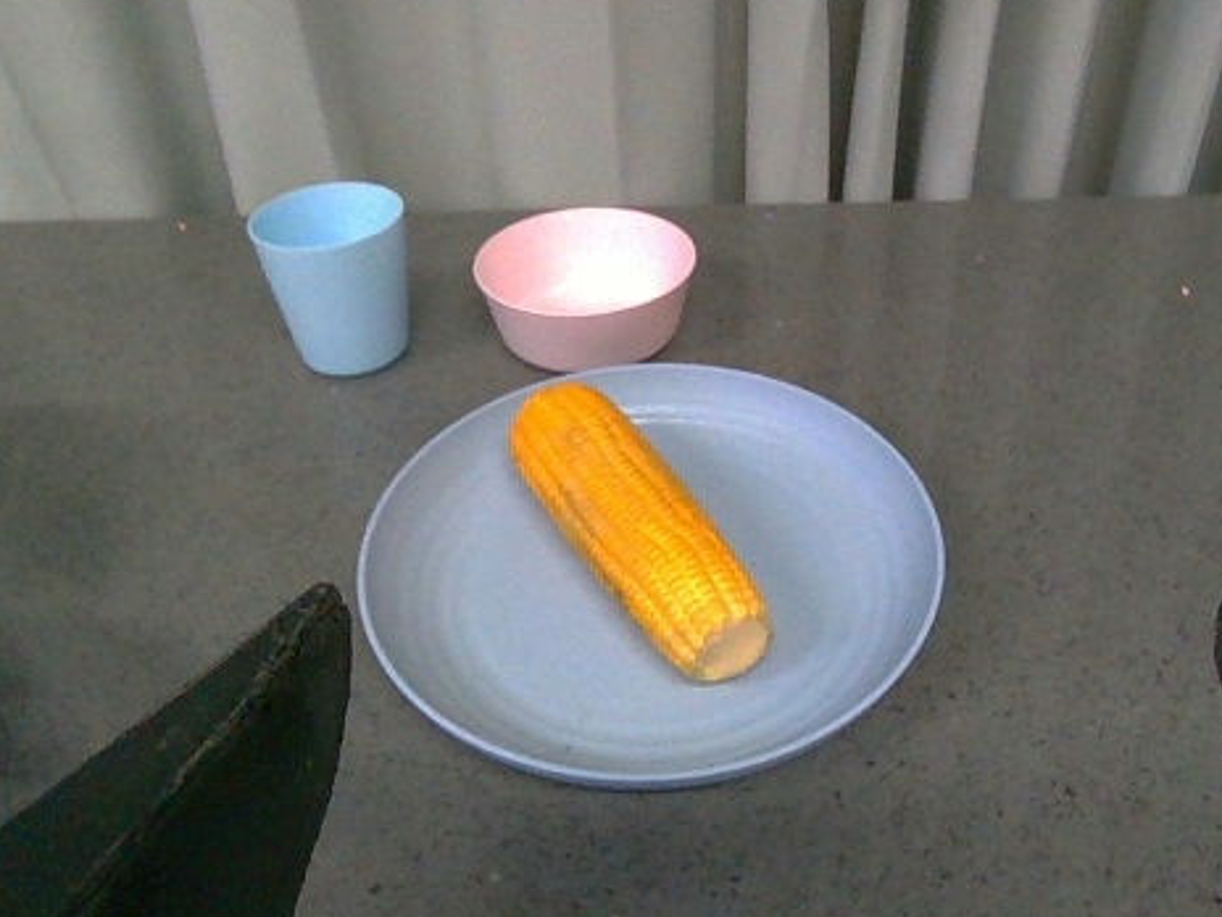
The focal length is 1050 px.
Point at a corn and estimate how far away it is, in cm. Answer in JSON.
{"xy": [636, 528], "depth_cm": 38.3}
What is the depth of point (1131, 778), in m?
0.347
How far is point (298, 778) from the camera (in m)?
0.087
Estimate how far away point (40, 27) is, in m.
0.649
